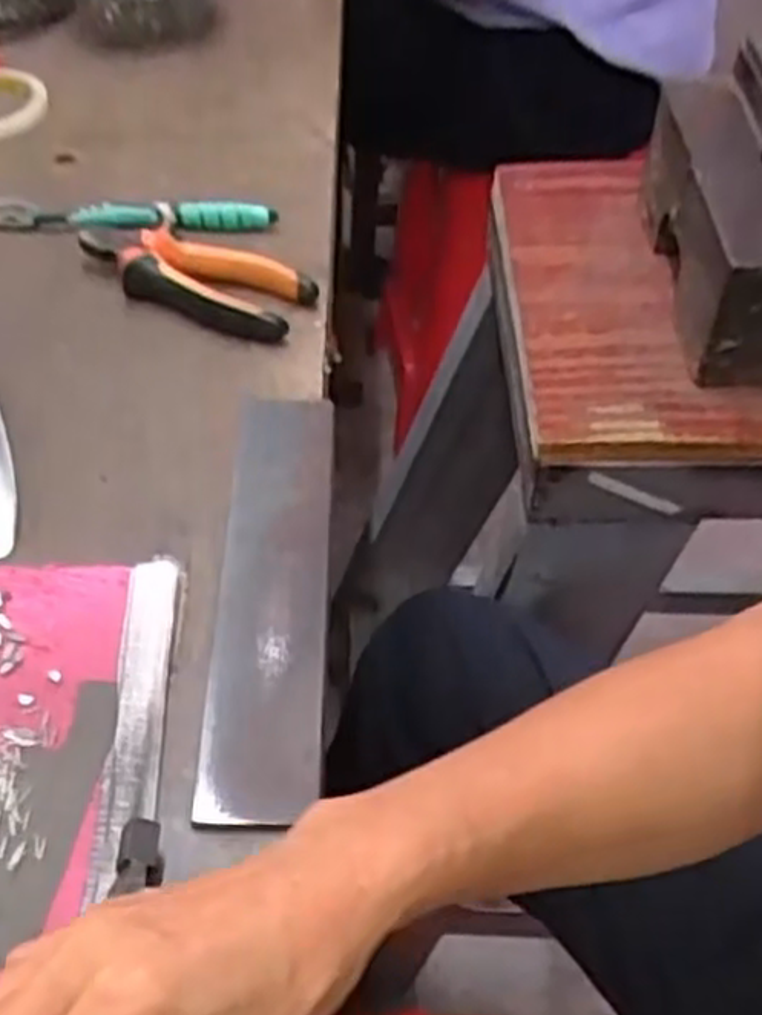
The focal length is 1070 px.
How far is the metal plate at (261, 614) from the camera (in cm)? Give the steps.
Opposite edges: (300, 400), (253, 827)
Real span across the line of sight ≈ 19.8 cm
Apparent span = sqrt((300 - 253)^2 + (827 - 400)^2) = 430 px
Distance = focal length * real span / apparent span = 1070 * 19.8 / 430 = 49.3 cm
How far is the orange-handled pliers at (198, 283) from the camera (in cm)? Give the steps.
Opposite edges: (79, 231), (314, 307)
Real span across the line of sight ≈ 14.8 cm
Apparent span = sqrt((314 - 79)^2 + (307 - 231)^2) = 247 px
Distance = focal length * real span / apparent span = 1070 * 14.8 / 247 = 64.1 cm
